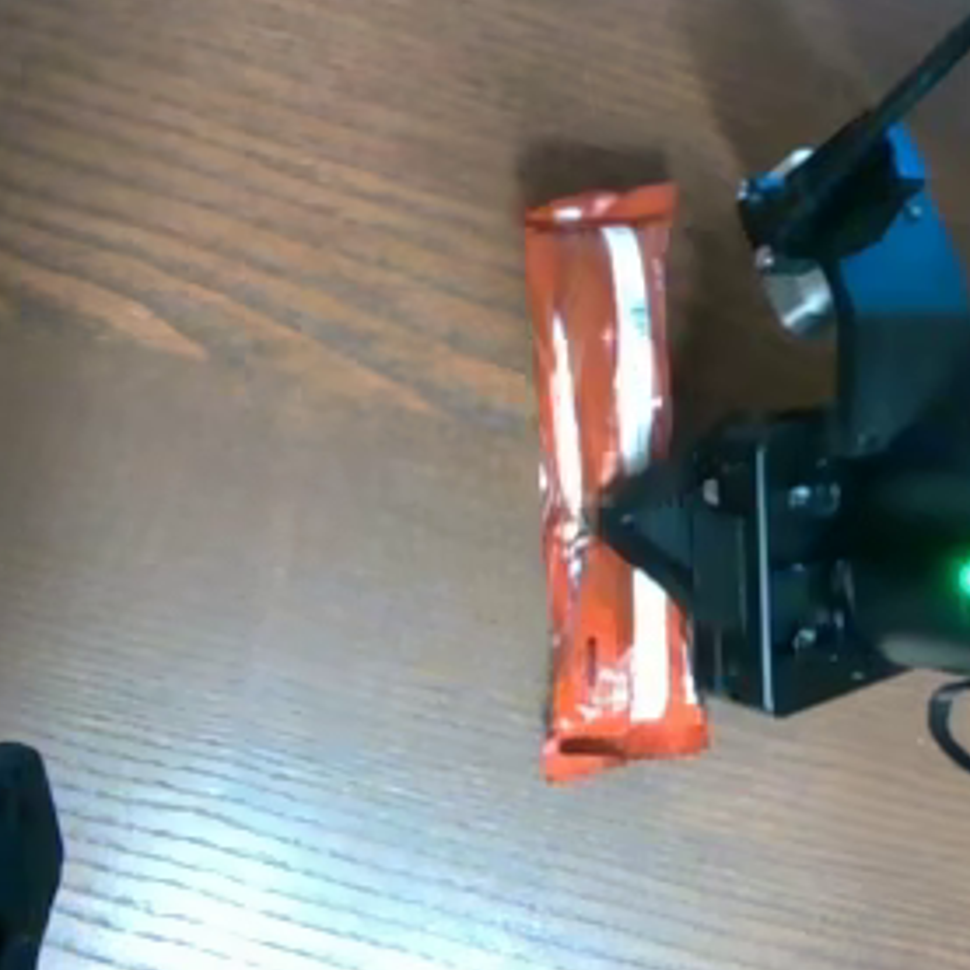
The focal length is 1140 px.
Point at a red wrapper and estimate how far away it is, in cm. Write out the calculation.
Position in the image: (625, 691)
Opposite edges: (605, 195), (625, 762)
Size in the image = sqrt((625 - 605)**2 + (762 - 195)**2) = 567 px
True size ~ 17.2 cm
Depth = focal length * true size / size in the image = 1140 * 17.2 / 567 = 34.6 cm
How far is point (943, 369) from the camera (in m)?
0.268
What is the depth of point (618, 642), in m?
0.336
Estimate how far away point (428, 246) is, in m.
0.367
